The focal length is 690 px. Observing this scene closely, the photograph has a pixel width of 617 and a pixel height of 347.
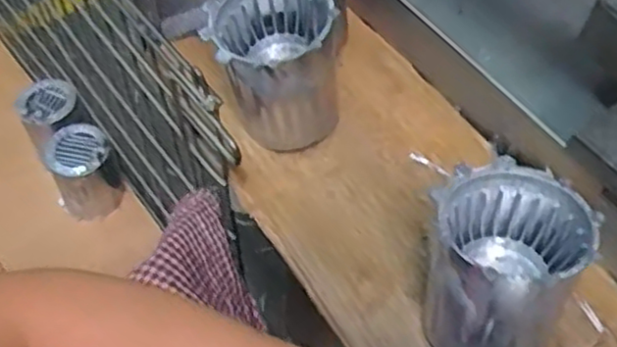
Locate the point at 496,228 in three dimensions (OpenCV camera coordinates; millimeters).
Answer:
(129, 39, 486)

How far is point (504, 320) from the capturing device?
0.429 meters

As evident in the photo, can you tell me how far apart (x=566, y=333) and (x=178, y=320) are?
0.965 feet

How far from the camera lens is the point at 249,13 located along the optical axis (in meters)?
0.565

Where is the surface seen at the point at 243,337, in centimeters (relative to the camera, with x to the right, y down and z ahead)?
(-3.5, 8.9, 36.7)

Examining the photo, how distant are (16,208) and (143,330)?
2.905 feet

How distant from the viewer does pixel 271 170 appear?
57.9cm

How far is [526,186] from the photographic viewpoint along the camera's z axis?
46.7cm

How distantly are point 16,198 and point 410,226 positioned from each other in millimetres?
805

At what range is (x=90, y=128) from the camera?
0.947m

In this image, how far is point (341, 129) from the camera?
24.05 inches

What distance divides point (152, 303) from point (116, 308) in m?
0.019

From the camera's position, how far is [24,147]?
112.7 centimetres

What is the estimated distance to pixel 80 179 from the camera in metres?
0.920

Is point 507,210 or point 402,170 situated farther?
point 402,170

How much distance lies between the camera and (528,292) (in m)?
0.411

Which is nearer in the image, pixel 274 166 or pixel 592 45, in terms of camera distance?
pixel 592 45

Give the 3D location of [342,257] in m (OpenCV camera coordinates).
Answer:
(0.027, 0.066, 0.546)

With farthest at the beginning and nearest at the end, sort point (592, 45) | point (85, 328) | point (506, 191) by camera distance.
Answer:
point (592, 45)
point (506, 191)
point (85, 328)

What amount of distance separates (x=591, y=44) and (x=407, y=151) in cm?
16.3

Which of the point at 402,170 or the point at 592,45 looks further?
the point at 402,170

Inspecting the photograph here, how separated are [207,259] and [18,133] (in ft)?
2.438

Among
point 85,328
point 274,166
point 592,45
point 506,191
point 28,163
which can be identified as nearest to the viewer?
point 85,328
